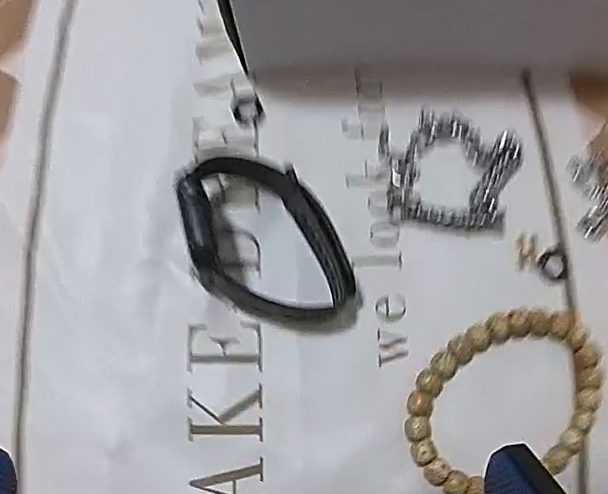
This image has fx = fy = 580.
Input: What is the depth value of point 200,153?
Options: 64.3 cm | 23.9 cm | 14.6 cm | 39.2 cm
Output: 23.9 cm
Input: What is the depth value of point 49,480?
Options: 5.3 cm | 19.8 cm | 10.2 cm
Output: 19.8 cm
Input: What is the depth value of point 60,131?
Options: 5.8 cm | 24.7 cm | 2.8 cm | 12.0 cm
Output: 24.7 cm
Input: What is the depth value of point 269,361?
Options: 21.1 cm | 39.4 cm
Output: 21.1 cm
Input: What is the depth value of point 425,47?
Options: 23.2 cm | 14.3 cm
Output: 23.2 cm
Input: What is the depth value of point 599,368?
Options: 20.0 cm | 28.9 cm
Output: 20.0 cm
